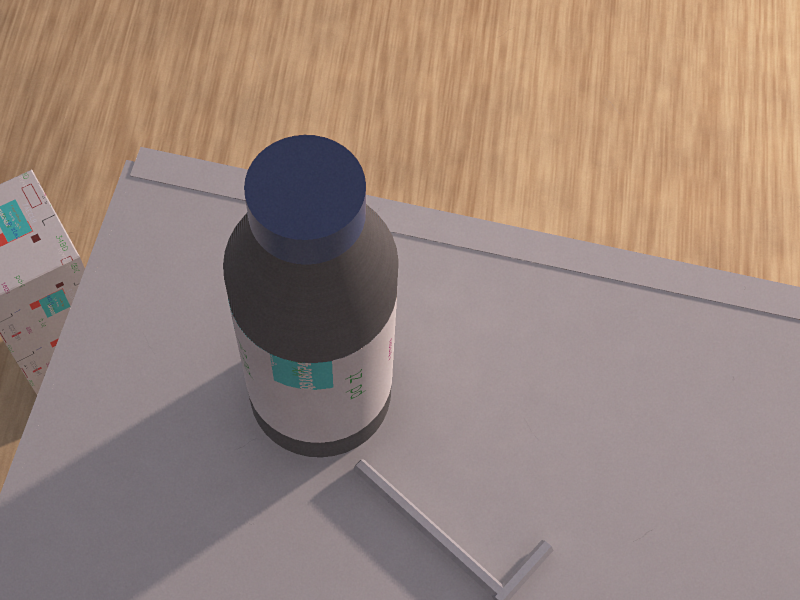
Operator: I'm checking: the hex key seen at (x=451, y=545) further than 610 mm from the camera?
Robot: No.
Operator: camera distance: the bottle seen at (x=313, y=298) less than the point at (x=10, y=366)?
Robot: Yes.
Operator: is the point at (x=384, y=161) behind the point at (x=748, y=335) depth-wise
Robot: Yes.
